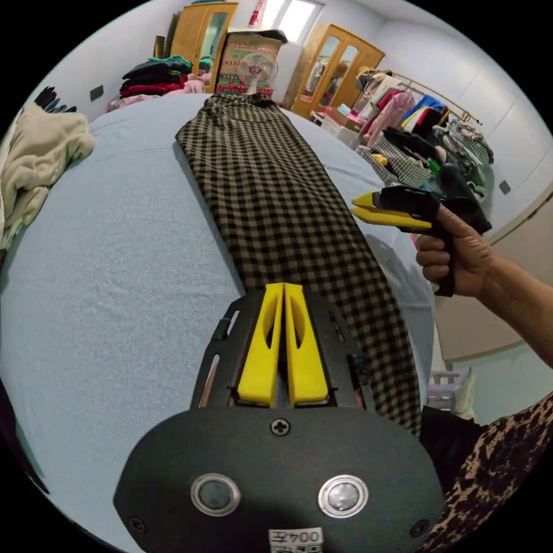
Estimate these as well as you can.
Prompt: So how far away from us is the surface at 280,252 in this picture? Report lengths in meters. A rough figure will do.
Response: 0.23 meters.

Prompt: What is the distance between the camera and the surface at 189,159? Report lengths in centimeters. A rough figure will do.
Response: 26 centimeters.

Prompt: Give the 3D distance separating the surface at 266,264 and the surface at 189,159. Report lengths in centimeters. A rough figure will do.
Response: 25 centimeters.

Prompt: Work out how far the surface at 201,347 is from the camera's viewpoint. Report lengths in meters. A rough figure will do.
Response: 0.17 meters.

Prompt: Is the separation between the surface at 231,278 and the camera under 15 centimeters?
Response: Nope.

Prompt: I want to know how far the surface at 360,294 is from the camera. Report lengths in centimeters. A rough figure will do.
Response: 24 centimeters.

